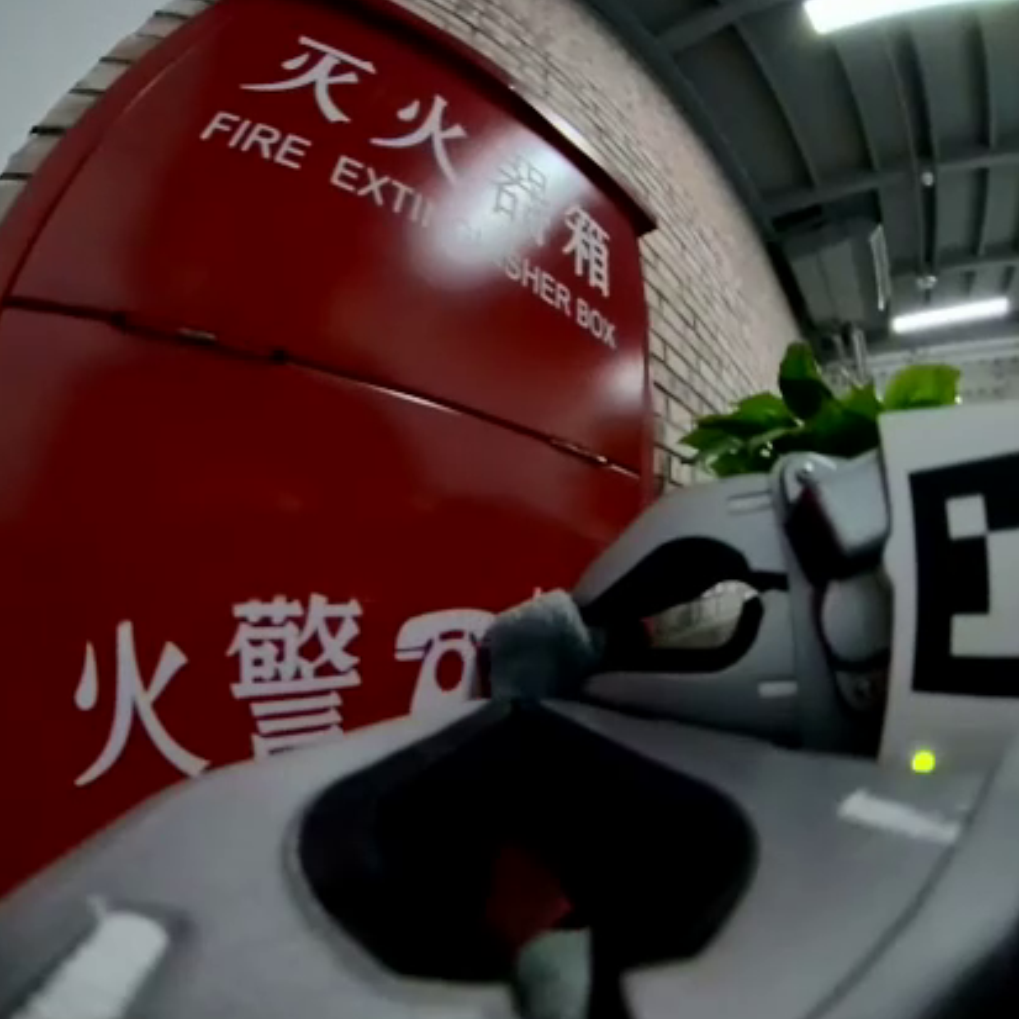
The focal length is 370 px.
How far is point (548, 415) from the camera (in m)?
0.177
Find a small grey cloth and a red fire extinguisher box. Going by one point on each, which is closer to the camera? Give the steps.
Small grey cloth: pixel (544, 647), depth ≈ 13.6 cm
Red fire extinguisher box: pixel (292, 388), depth ≈ 10.4 cm
Comparison: 10.4 < 13.6
Closer: red fire extinguisher box
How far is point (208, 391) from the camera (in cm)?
8.8
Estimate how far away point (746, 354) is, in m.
1.150
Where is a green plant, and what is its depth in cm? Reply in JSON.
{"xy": [724, 433], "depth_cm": 52.3}
